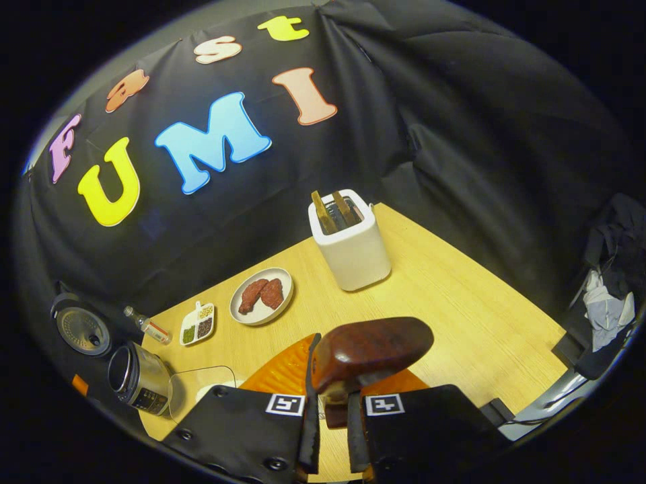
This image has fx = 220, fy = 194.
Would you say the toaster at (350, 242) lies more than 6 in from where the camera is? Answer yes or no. Yes.
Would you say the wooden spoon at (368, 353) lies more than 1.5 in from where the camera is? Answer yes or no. Yes.
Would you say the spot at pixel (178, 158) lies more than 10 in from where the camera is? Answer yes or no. Yes.
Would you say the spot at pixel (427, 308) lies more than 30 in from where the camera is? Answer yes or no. No.
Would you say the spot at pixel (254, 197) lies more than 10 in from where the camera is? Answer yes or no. Yes.
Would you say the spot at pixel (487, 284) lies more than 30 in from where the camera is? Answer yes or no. No.
